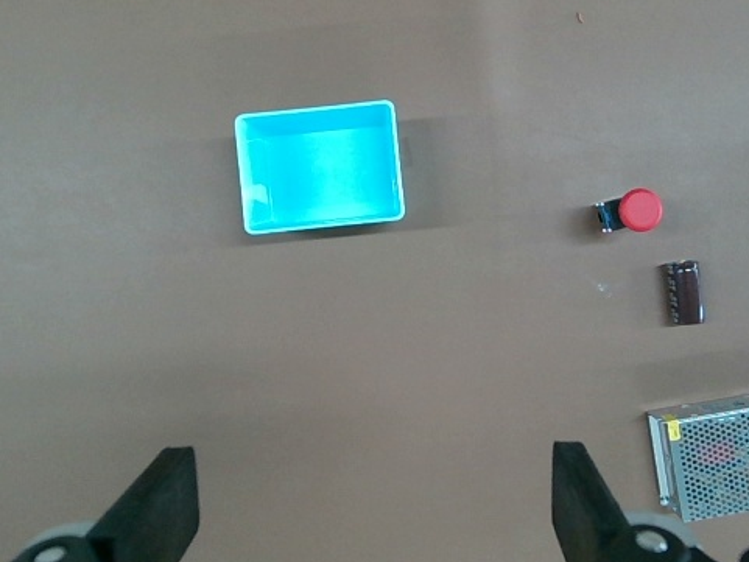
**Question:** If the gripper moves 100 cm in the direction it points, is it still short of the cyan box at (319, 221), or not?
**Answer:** no

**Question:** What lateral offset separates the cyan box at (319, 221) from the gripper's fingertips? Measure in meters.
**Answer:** Just about 0.085 m to the left.

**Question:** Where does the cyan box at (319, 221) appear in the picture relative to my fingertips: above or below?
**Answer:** The cyan box at (319, 221) appears above the fingertips in the picture.

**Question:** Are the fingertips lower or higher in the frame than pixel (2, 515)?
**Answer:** The fingertips are higher in the frame.

